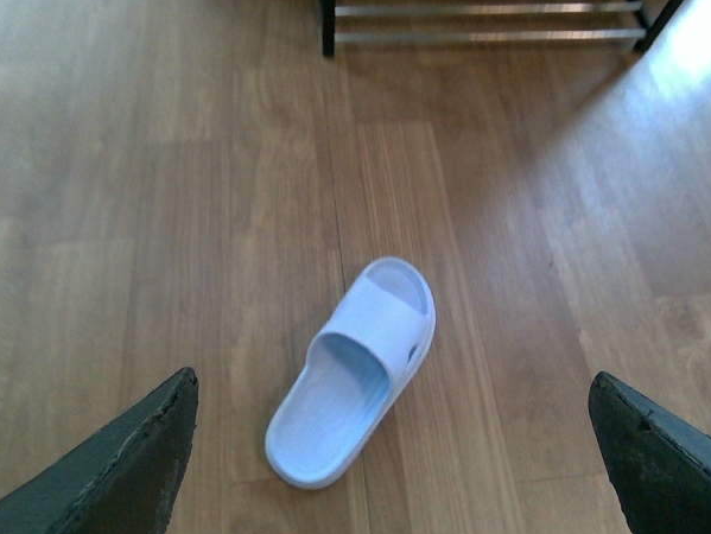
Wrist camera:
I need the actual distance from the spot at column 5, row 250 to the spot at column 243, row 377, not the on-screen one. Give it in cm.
32.8 centimeters

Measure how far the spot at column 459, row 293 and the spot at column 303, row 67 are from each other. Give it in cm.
40.8 centimeters

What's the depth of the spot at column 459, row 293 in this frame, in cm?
54.5 centimeters

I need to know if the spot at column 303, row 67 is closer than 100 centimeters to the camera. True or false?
True

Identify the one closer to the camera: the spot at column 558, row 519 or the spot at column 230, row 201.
The spot at column 558, row 519

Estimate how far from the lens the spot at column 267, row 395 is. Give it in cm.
48.7 centimeters

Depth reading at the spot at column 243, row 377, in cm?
49.4 centimeters

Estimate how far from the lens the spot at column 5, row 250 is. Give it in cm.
54.9 centimeters

